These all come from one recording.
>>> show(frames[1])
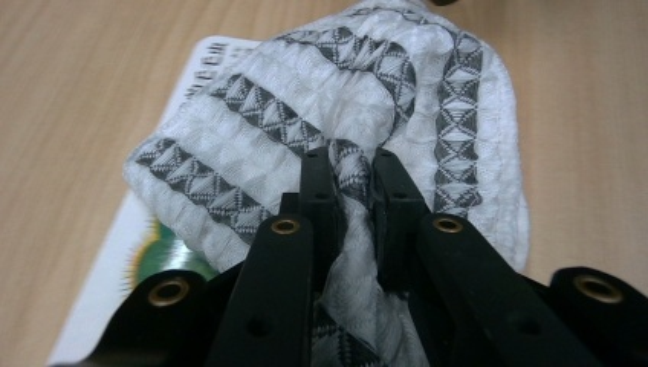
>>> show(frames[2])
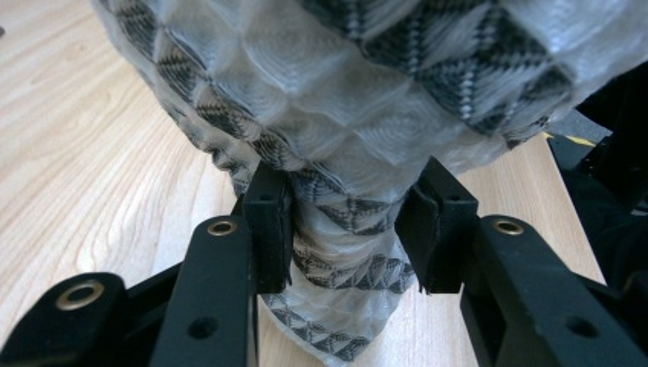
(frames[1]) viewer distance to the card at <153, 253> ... 12.9 cm
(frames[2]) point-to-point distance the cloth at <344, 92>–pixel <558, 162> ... 145.9 cm
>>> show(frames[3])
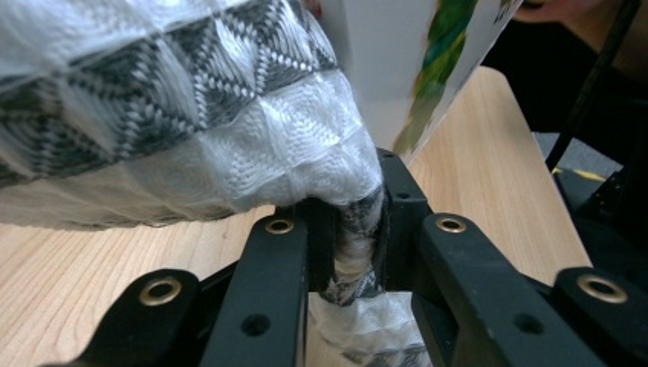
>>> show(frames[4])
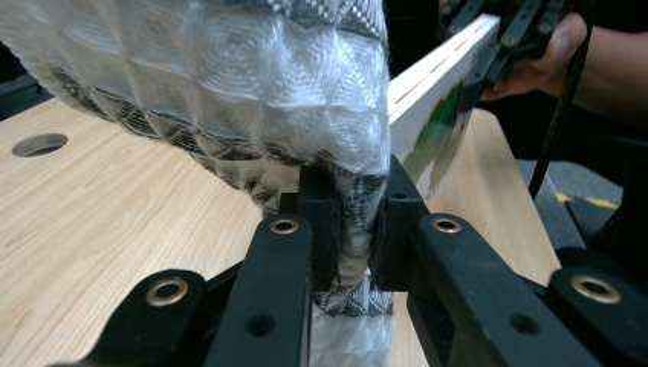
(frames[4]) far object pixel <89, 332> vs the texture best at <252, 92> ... pixel <89, 332>
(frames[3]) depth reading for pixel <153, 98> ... 5.3 cm
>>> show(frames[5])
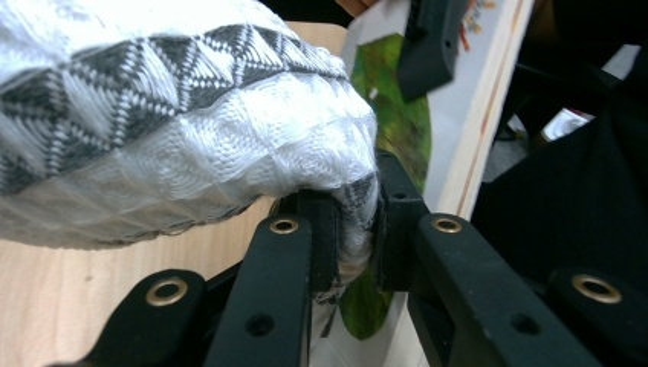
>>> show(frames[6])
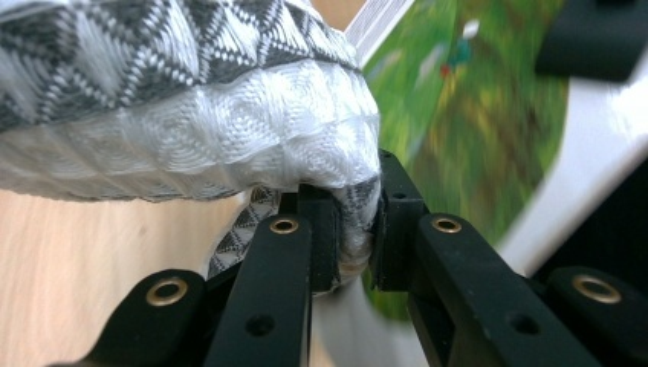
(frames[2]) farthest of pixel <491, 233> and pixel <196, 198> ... pixel <196, 198>
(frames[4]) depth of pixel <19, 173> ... 31.2 cm
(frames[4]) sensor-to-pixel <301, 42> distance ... 6.6 cm
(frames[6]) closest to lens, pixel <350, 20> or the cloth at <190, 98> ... the cloth at <190, 98>
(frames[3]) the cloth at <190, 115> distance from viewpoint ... 5.6 cm
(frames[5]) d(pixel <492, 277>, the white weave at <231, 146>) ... 5.4 cm
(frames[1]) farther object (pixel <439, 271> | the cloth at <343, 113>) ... the cloth at <343, 113>
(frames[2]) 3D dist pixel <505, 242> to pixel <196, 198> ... 17.6 cm
